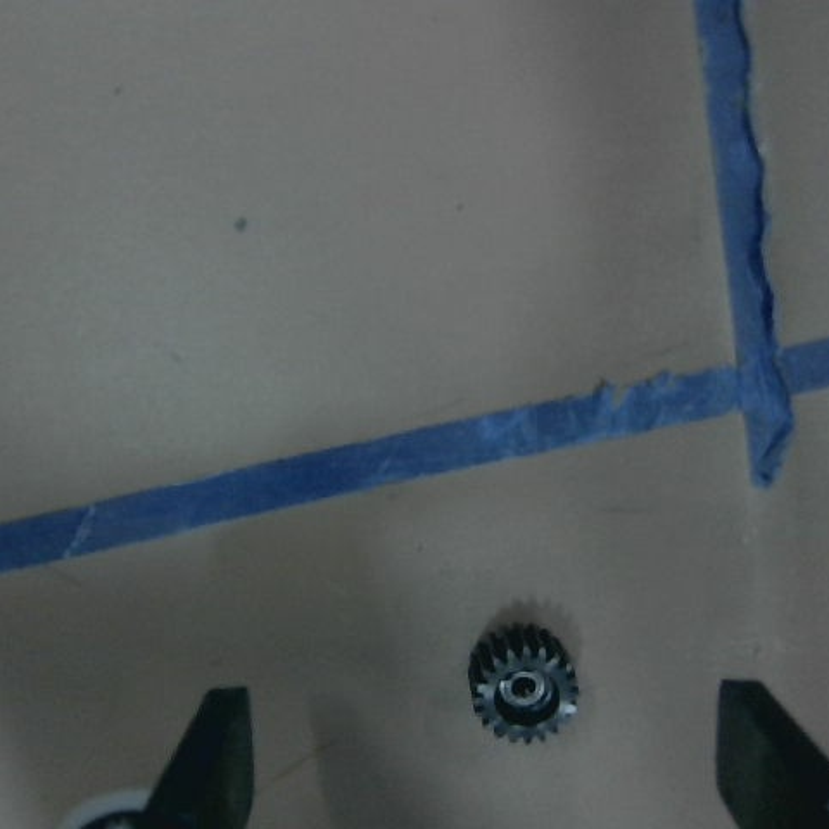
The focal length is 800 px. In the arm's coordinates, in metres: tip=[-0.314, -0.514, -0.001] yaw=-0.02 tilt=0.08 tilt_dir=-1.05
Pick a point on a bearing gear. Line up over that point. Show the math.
Bearing gear: pixel (522, 672)
Where the gripper would land: (476, 692)
Error right in the image ≈ 0.010 m
Error up in the image ≈ 0.004 m
Image right, in the arm's axes = (cos(yaw), sin(yaw)) = (cos(-0.02), sin(-0.02)) = (1.000, -0.020)
Image up, in the arm's axes = (-sin(yaw), cos(yaw)) = (0.020, 1.000)
Move = error right · image right + error up · image up = 0.010 · (1.000, -0.020) + 0.004 · (0.020, 1.000) = (0.010, 0.004) m
Goal = tip + move = (-0.314, -0.514) + (0.010, 0.004) = (-0.304, -0.510) m
Length of the move = √(0.010² + 0.004²) = 0.011 m
Already lined up (within 0.02 m)? 0.011 < 0.02, so yes
